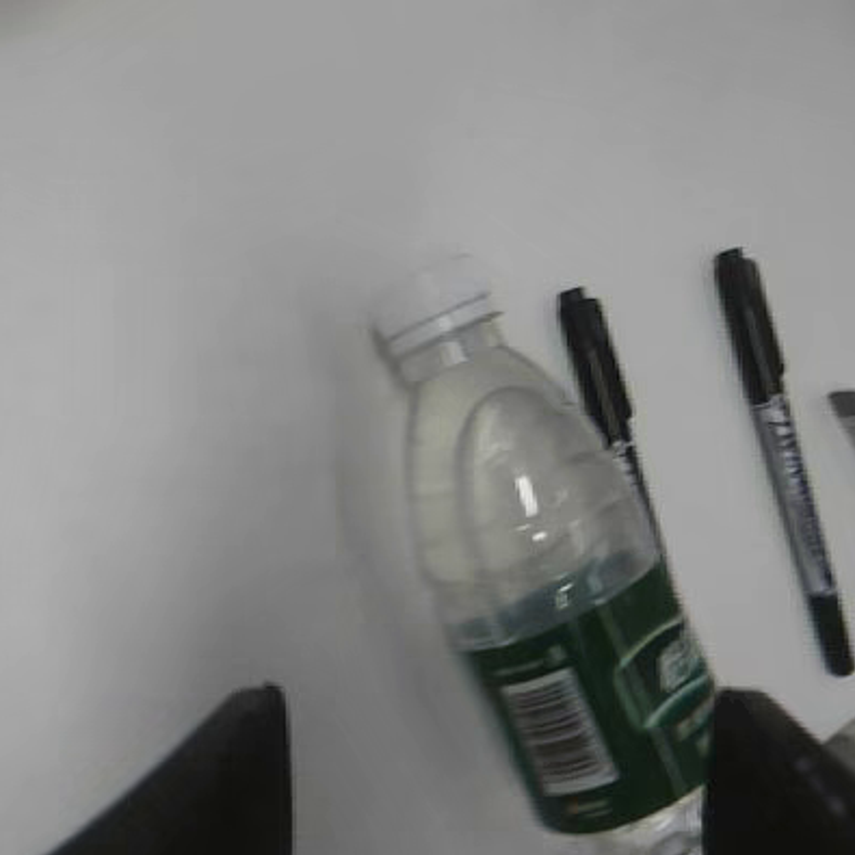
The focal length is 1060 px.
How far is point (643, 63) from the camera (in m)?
0.33
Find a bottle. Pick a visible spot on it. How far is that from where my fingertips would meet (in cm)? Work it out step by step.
Where the fingertips would meet: pixel (498, 796), depth ~ 12.0 cm
Bottle: pixel (544, 568), depth ~ 26.7 cm
Forward = object depth - fingertip depth = 26.7 - 12.0 = 14.7 cm
Right of the fingertips ~ 1.5 cm
Down from the fingertips ~ -1.4 cm
Straight-line distance = sqrt(forward**2 + right**2 + down**2) = sqrt(14.7**2 + 1.5**2 + (-1.4)**2) = 14.8 cm
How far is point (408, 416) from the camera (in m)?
0.30
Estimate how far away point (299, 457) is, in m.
0.29
